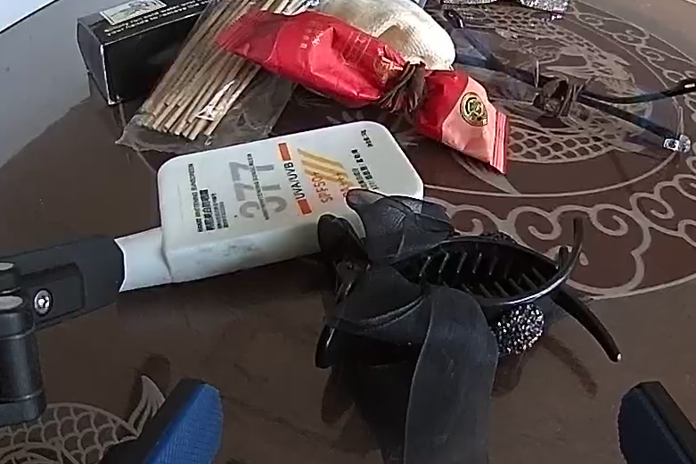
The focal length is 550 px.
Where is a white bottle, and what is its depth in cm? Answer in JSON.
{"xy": [235, 208], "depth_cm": 16.0}
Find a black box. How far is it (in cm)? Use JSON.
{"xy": [131, 43], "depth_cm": 21.8}
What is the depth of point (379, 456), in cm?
12.9
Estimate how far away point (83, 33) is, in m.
0.23
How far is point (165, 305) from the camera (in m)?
0.16
